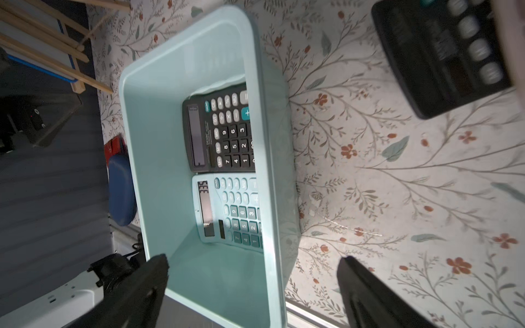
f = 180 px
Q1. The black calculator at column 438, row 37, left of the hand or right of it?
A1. right

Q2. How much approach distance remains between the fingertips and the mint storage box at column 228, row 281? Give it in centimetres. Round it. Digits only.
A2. 9

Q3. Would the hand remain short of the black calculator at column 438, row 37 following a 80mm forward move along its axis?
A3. Yep

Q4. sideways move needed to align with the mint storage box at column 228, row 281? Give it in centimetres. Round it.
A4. 4 left

